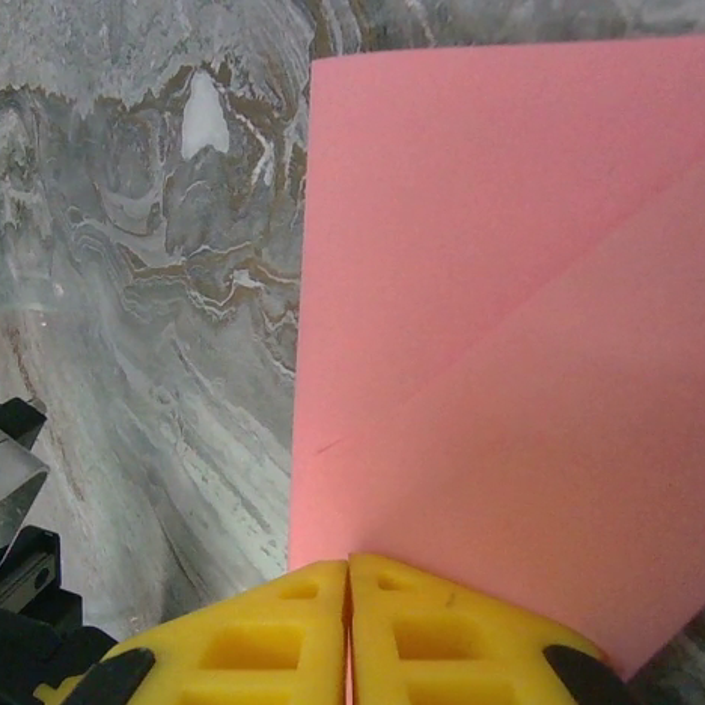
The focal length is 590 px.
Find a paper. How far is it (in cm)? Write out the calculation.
Location: (561, 387)
Endpoints: (556, 45), (556, 619)
Span in pixels = 619 − 45 = 574 px
Actual span ≈ 6.5 cm
Distance from the camera = focal length × actual span / span in pixels = 590 × 6.5 / 574 = 6.7 cm
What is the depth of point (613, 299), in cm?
6.1
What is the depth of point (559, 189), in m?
0.06
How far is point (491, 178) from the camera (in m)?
0.07
